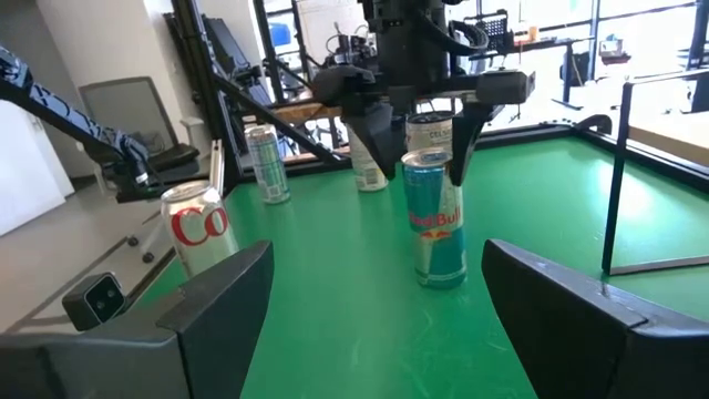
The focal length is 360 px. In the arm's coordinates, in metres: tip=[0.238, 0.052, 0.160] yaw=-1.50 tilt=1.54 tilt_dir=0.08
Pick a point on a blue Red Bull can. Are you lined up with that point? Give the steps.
Blue Red Bull can: at (434, 197)
Where the gripper would land if lowered vertically: below the image
Gap right in the image ~ 0.052 m
Gap up in the image ~ 0.205 m
Image right, in the arm's axes = (cos(yaw), sin(yaw)) = (cos(-1.50), sin(-1.50)) = (0.071, -0.997)
Image up, in the arm's axes = (-sin(yaw), cos(yaw)) = (0.997, 0.071)
Move = gap right * image right + gap up * image up = 0.052 * (0.071, -0.997) + 0.205 * (0.997, 0.071) = (0.208, -0.037) m
Goal = tip + move = (0.238, 0.052) + (0.208, -0.037) = (0.446, 0.015) m
Distance to move = sqrt(0.208**2 + (-0.037)**2) = 0.211 m
Lined up (within 0.02 m)? 0.211 >= 0.02, so no
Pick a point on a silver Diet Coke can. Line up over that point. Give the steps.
Silver Diet Coke can: at (193, 211)
Where the gripper would land if lowered vertically: below the image
Gap right in the image ~ -0.190 m
Gap up in the image ~ 0.248 m
Image right, in the arm's axes = (cos(yaw), sin(yaw)) = (cos(-1.50), sin(-1.50)) = (0.071, -0.997)
Image up, in the arm's axes = (-sin(yaw), cos(yaw)) = (0.997, 0.071)
Move = gap right * image right + gap up * image up = -0.190 * (0.071, -0.997) + 0.248 * (0.997, 0.071) = (0.234, 0.207) m
Goal = tip + move = (0.238, 0.052) + (0.234, 0.207) = (0.472, 0.259) m
Distance to move = sqrt(0.234**2 + 0.207**2) = 0.312 m
Already lined up (within 0.02 m)? 0.312 >= 0.02, so no
